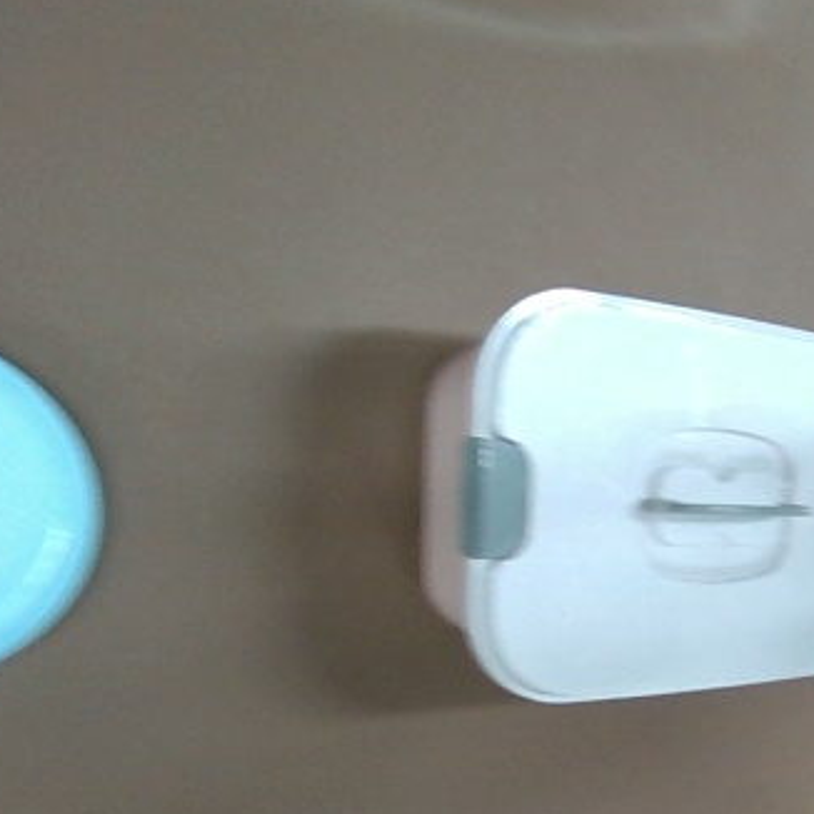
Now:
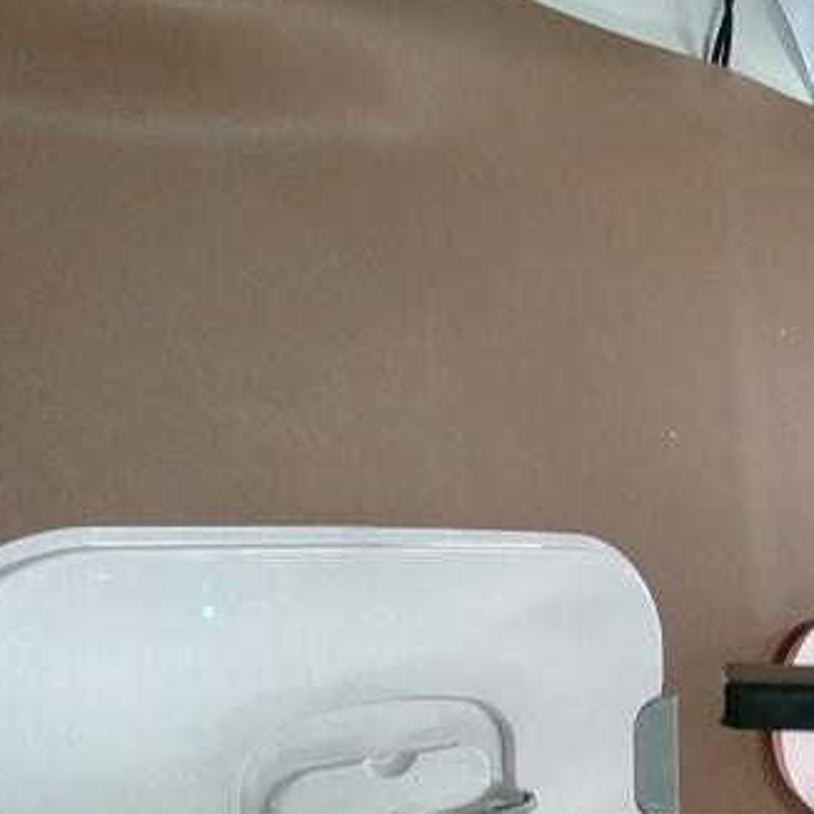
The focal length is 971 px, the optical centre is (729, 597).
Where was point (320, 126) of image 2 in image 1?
[676, 32]
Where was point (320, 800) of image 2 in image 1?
[683, 486]
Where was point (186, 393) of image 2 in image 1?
[582, 226]
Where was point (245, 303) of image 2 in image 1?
[621, 164]
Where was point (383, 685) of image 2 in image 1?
[723, 420]
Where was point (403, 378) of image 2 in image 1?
[715, 227]
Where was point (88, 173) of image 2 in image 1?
[538, 68]
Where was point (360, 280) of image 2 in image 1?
[693, 151]
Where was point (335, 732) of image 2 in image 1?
[695, 444]
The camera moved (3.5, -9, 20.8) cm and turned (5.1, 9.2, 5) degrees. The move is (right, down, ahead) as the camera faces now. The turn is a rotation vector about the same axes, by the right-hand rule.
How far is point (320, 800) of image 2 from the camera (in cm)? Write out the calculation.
In image 1: (683, 486)
Lens distortion: small
Corrected for the turn = (683, 486) rotated by (-5.1, -9.2, -5) degrees = (519, 583)
Parallax in y = 583 − 800 = -217 px
Pixels from centre = 583 − 597 = -14 px
Depth = (focal length × move down − pixels from centre × move ahead) / parallax = (971 × (-9) − (-14) × 20.8) / (-217) = (-8739 − (-291.2)) / (-217) = -8447.8 / (-217) = 38.9 cm
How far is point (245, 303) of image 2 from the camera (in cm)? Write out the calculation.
In image 1: (621, 164)
Lens distortion: small
Corrected for the turn = (621, 164) rotated by (-5.1, -9.2, -5) degrees = (432, 269)
Parallax in x = 432 − 245 = 187 px
Pixels from centre = 432 − 729 = -297 px
Depth = (focal length × move right − pixels from centre × move ahead) / parallax = (971 × 3.5 − (-297) × 20.8) / 187 = (3398.5 − (-6177.6)) / 187 = 9576.1 / 187 = 51.2 cm
